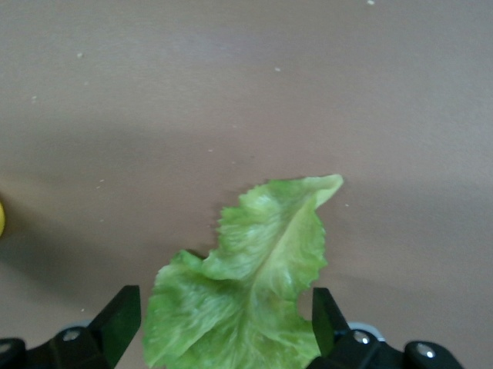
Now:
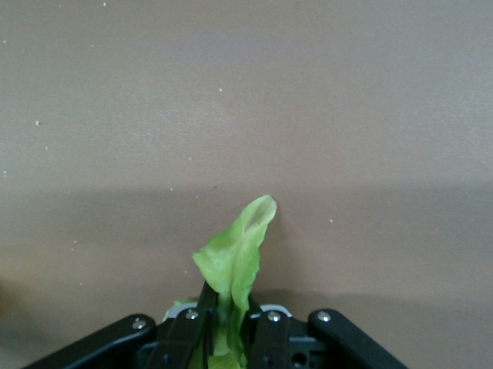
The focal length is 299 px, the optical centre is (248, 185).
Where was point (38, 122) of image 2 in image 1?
[80, 55]
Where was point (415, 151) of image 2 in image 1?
[429, 162]
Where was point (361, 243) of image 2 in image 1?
[366, 228]
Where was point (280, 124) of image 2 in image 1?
[324, 114]
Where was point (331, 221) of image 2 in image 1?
[347, 205]
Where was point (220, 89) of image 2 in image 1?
[277, 69]
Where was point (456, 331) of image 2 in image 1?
[419, 305]
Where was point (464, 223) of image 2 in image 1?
[449, 226]
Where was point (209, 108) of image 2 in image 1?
[262, 83]
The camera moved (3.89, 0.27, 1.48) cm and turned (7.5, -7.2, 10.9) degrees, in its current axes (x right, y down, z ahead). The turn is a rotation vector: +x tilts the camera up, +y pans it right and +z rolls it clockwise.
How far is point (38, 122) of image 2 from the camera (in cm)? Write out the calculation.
Match in image 1: (80, 55)
Lens distortion: small
Without the rotation = (80, 55) rotated by (-7.5, 7.2, -10.9) degrees = (116, 132)
Parallax in x = 116 − 38 = 78 px
Pixels from centre = 116 − 248 = -132 px
Depth = (focal length × move right − pixels from centre × move ahead) ÷ parallax = (299 × 3.89 − (-132) × 1.48) ÷ 78 = (1163.11 − (-195.36)) ÷ 78 = 1358.47 ÷ 78 = 17.4 cm
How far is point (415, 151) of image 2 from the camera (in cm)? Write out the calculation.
Match in image 1: (429, 162)
Lens distortion: small
Without the rotation = (429, 162) rotated by (-7.5, 7.2, -10.9) degrees = (478, 160)
Parallax in x = 478 − 415 = 63 px
Pixels from centre = 478 − 248 = 230 px
Depth = (focal length × move right − pixels from centre × move ahead) ÷ parallax = (299 × 3.89 − 230 × 1.48) ÷ 63 = (1163.11 − 340.4) ÷ 63 = 822.71 ÷ 63 = 13.1 cm
